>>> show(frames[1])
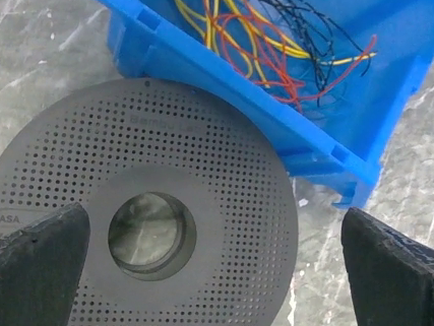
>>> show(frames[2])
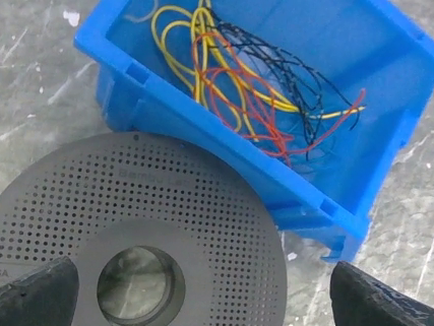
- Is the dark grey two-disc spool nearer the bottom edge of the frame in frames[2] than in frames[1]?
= yes
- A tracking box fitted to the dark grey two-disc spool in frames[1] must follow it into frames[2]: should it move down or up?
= down
